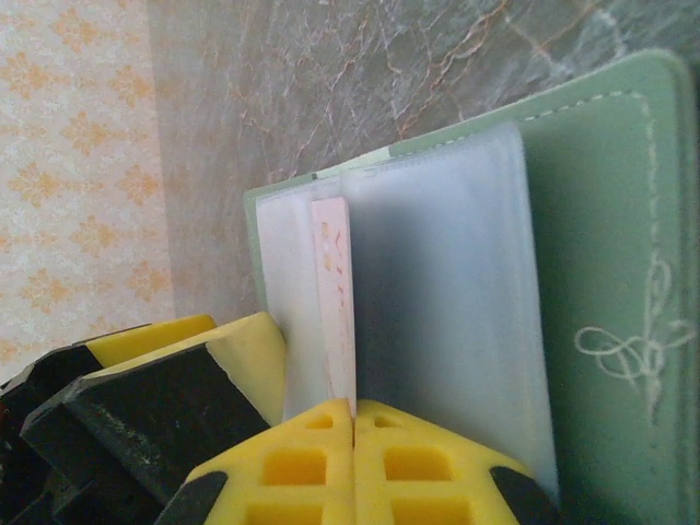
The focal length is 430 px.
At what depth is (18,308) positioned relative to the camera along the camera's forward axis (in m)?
0.551

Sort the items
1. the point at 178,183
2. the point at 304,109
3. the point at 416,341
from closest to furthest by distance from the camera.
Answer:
the point at 416,341
the point at 304,109
the point at 178,183

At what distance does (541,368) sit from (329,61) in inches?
4.11

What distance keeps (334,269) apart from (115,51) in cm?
68.0

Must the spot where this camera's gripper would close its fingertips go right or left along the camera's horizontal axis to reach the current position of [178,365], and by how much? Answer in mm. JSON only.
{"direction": "left", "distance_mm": 50}

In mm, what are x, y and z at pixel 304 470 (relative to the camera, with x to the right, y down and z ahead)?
(-8, 36, 72)

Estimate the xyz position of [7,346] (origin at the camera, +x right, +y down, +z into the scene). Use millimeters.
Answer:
(-448, 113, 546)

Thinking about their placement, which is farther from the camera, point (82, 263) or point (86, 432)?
point (82, 263)

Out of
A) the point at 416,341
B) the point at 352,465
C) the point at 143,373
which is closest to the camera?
the point at 352,465

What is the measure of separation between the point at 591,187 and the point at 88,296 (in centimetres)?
66.6

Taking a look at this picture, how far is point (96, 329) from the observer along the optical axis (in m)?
0.592

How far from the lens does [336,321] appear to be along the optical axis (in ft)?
0.318

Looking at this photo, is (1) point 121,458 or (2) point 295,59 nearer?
(1) point 121,458

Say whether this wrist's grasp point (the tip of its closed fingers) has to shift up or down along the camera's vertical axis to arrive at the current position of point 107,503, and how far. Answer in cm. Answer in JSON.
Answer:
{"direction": "down", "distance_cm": 2.8}

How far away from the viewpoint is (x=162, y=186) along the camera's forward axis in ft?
2.075

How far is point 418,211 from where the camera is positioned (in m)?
0.087

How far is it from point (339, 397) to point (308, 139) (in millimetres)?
89

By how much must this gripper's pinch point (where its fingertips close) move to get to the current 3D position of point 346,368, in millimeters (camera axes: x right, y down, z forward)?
(-2, -12, -2)

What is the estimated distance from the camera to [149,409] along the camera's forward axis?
11.3cm

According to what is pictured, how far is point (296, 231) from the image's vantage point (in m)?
0.141

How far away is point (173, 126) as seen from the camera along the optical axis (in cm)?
45.5

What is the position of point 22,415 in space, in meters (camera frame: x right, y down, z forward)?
(-0.121, 0.057, 0.155)

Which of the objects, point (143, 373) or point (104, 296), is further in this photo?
point (104, 296)

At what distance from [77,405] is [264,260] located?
0.272 feet

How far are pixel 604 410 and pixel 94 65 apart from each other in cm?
72.8

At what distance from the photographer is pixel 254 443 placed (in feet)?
0.236

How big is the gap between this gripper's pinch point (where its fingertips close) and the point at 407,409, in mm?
13
